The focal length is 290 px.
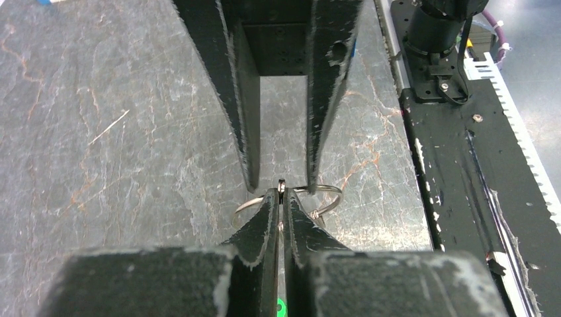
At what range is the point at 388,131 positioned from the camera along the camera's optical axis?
1.144ft

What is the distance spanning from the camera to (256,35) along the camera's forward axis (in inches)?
6.00

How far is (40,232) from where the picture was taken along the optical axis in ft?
1.068

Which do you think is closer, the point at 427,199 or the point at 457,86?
the point at 427,199

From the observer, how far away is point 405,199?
308mm

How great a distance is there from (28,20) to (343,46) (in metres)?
0.668

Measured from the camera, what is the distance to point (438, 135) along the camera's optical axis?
339 mm

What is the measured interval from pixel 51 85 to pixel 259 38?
1.469ft

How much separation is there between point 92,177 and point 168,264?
391 millimetres

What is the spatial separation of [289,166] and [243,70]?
0.203 meters

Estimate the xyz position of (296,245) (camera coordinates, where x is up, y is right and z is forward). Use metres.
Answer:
(-0.024, 0.003, 0.080)

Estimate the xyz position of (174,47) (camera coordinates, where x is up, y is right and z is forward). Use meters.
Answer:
(0.179, -0.176, 0.453)

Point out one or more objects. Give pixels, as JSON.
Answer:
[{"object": "ring", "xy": [325, 189]}]

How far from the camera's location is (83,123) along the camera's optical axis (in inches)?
15.56

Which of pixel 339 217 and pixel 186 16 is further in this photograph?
pixel 339 217

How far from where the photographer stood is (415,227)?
0.294 meters

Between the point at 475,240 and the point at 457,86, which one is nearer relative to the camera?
the point at 475,240

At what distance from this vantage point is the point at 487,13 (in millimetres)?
416
